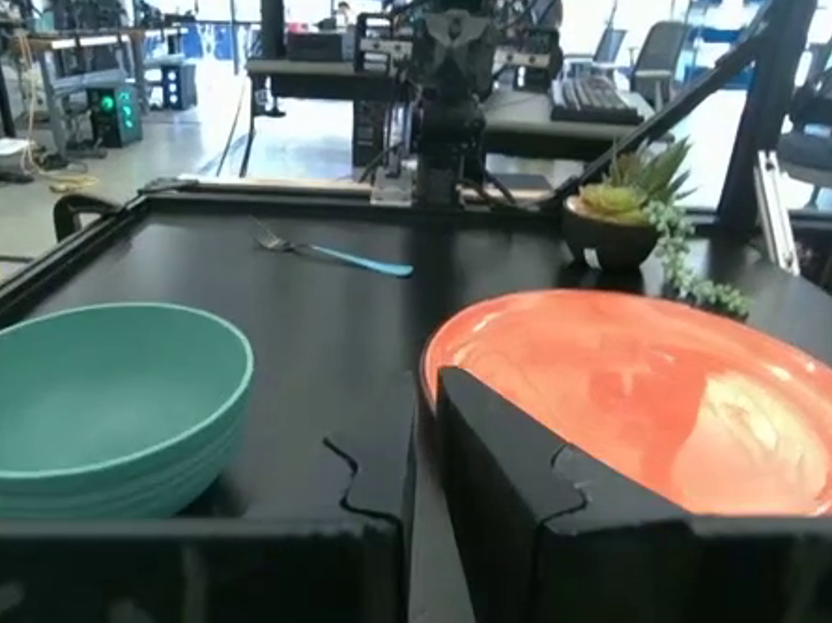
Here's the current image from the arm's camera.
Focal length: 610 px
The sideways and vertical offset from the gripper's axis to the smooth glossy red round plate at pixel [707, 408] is 195 millimetres right and 138 millimetres down.
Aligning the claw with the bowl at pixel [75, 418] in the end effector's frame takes 178 millimetres left and 127 millimetres down.
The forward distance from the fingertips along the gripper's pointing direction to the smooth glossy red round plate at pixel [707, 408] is 228 millimetres.
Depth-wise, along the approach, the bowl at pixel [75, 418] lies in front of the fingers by 197 millimetres.
